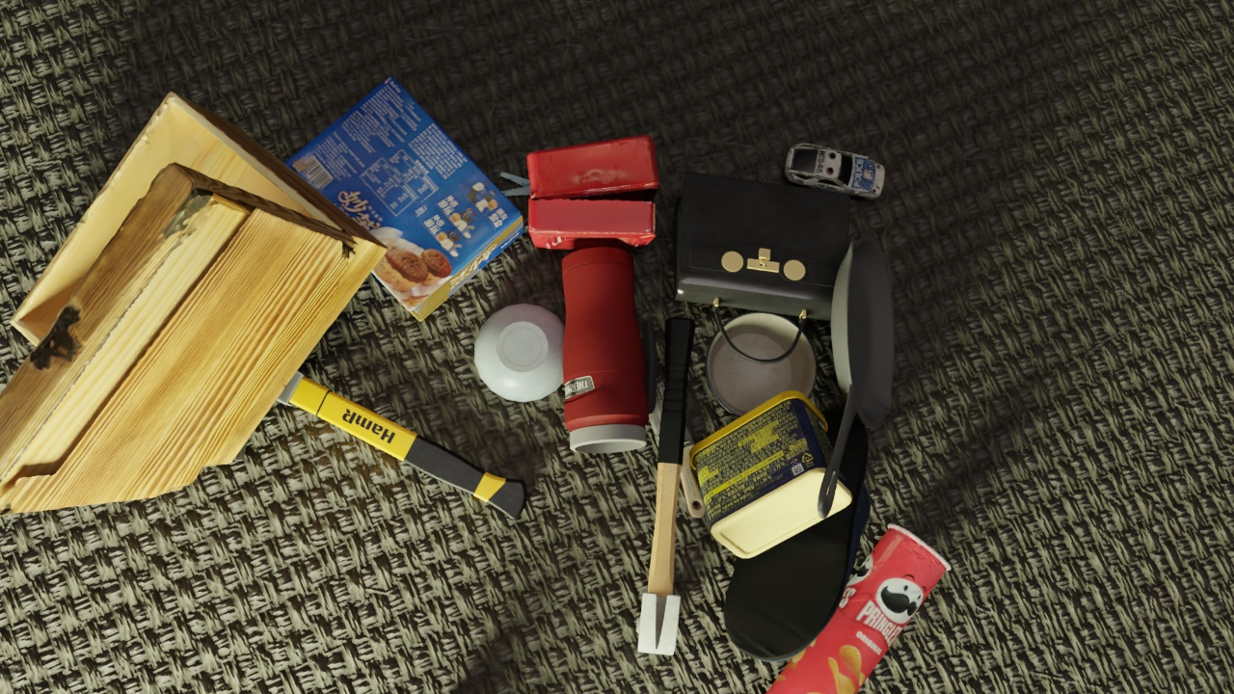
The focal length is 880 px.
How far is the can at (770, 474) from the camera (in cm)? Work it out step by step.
Opposite edges: (704, 508), (830, 439)
Physical size parallel to the image plane ≈ 13.9 cm
Size in the image = √((830 − 704)² + (508 − 439)²) = 144 px
Distance from the camera = focal length × physical size / size in the image = 880 × 13.9 / 144 = 84.9 cm
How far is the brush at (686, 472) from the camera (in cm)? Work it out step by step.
Opposite edges: (655, 390), (705, 513)
Physical size parallel to the image plane ≈ 14.0 cm
Size in the image = √((705 − 655)² + (513 − 390)²) = 133 px
Distance from the camera = focal length × physical size / size in the image = 880 × 14.0 / 133 = 92.6 cm
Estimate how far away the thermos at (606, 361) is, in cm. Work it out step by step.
Opposite edges: (597, 245), (609, 454)
Physical size parallel to the image plane ≈ 21.5 cm
Size in the image = √((609 − 597)² + (454 − 245)²) = 209 px
Distance from the camera = focal length × physical size / size in the image = 880 × 21.5 / 209 = 90.5 cm
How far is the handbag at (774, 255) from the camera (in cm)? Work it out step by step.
Opposite edges: (676, 220), (849, 244)
Physical size parallel to the image plane ≈ 17.9 cm
Size in the image = √((849 − 676)² + (244 − 220)²) = 175 px
Distance from the camera = focal length × physical size / size in the image = 880 × 17.9 / 175 = 90.0 cm
